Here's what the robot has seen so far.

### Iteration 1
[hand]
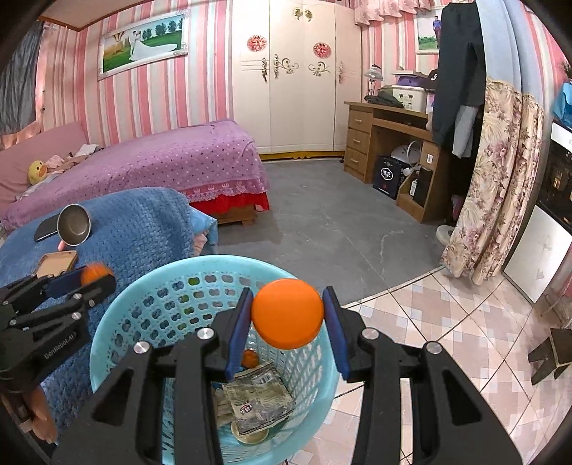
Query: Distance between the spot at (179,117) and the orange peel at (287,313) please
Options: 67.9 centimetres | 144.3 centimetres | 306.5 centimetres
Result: 306.5 centimetres
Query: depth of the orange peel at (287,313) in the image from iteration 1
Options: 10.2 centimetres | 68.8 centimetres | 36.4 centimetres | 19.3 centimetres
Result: 10.2 centimetres
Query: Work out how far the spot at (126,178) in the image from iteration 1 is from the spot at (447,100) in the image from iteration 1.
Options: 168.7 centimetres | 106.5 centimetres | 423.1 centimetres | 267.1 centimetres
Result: 168.7 centimetres

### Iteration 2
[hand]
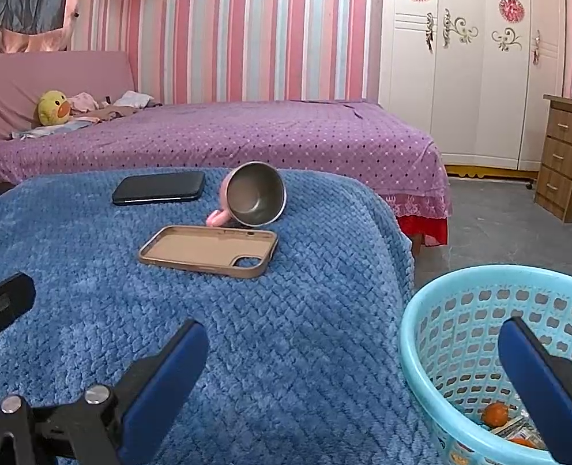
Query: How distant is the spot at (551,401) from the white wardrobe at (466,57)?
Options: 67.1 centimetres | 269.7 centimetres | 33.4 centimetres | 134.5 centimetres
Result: 269.7 centimetres
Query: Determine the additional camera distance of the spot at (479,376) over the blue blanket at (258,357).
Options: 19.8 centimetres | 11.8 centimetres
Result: 11.8 centimetres
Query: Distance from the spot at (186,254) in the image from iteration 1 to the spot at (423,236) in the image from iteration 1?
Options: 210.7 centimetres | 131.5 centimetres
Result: 131.5 centimetres
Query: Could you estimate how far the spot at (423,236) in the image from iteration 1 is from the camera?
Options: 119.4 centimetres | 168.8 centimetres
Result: 119.4 centimetres
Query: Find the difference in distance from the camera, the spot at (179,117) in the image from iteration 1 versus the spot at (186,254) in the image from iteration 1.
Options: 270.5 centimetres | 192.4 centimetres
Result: 192.4 centimetres
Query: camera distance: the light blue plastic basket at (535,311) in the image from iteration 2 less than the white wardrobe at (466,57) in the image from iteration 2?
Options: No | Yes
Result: Yes
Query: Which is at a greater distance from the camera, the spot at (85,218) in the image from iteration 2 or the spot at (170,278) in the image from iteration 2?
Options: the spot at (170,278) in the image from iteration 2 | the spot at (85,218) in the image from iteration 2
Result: the spot at (85,218) in the image from iteration 2
